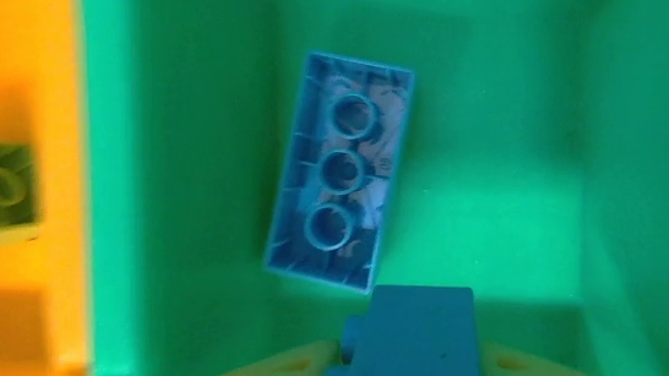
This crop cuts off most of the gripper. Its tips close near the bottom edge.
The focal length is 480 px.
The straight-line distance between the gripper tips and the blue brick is 0.02m.
